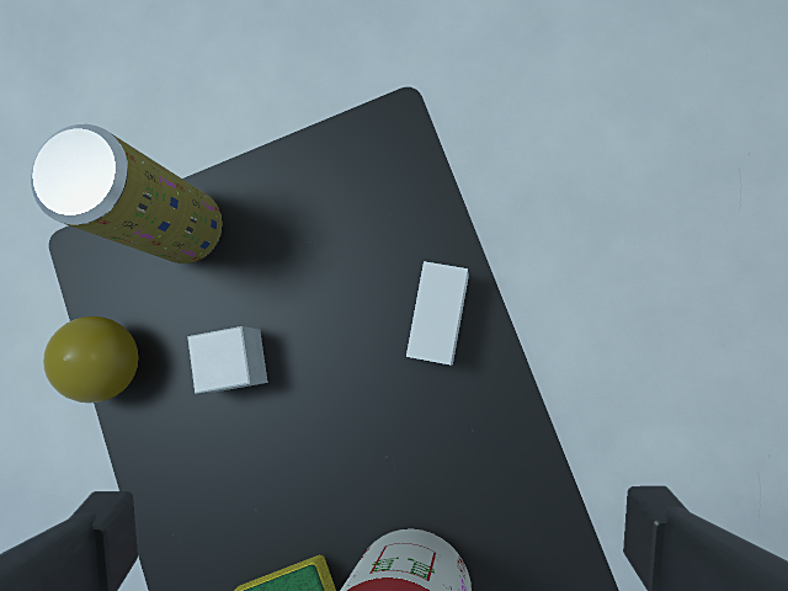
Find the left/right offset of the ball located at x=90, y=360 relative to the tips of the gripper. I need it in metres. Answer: It comes to 0.180 metres left.
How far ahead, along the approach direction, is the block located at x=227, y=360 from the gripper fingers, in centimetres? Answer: About 27.6 centimetres, forward only.
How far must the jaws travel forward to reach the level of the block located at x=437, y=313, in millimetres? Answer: I'd say 270 millimetres.
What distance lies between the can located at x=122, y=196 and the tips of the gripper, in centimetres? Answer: Estimated at 26.0 centimetres.
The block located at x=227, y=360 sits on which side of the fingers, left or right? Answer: Going by the photo, left.
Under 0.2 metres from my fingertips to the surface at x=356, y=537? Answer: no
